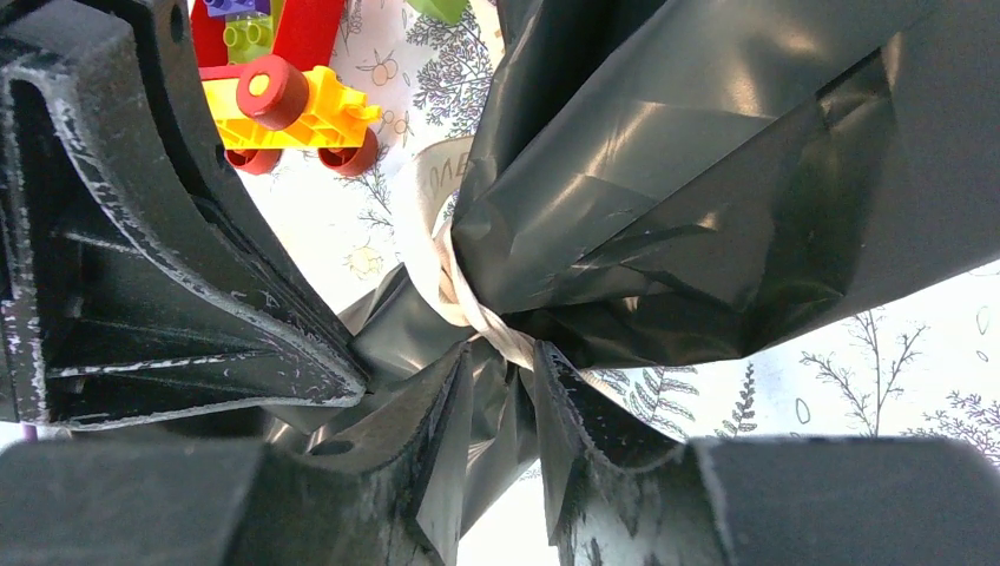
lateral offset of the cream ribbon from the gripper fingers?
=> Left 2.2 centimeters.
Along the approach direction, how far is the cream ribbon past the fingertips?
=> Approx. 4.0 centimeters.
